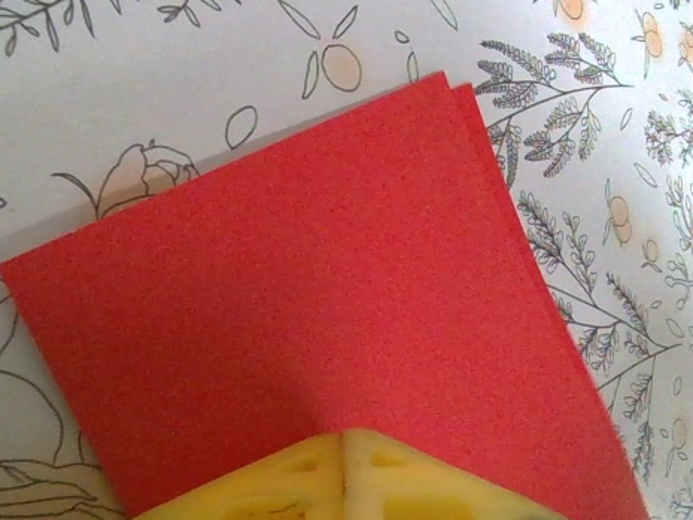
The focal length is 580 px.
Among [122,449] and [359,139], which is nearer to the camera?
[122,449]

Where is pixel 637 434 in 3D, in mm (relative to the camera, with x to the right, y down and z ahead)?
(79, 48, 160)

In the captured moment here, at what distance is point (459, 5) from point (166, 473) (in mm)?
113

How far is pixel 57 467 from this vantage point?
7.3 cm

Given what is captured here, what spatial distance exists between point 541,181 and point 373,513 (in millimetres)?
101

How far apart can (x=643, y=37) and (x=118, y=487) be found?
0.639 feet

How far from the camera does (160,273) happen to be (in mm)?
81

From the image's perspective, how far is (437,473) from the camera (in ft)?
0.250

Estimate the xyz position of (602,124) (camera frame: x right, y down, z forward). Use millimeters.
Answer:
(72, -38, 165)

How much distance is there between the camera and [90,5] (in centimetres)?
8.0

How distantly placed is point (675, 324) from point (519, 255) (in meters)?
0.084

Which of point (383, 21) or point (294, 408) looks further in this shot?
point (383, 21)

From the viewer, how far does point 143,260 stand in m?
0.080

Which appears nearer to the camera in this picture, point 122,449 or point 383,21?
point 122,449

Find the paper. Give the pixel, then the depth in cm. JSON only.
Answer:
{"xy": [298, 310], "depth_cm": 9.3}

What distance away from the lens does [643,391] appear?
16.4cm

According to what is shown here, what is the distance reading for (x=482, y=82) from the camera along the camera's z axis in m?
0.133

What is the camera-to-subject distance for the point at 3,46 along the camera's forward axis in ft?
0.240
